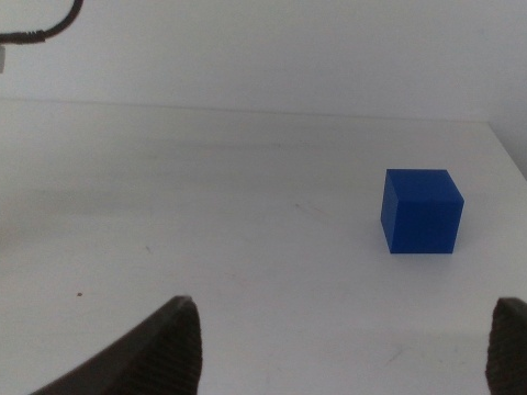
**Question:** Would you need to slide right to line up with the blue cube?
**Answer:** yes

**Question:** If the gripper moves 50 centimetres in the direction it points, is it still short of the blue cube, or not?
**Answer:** no

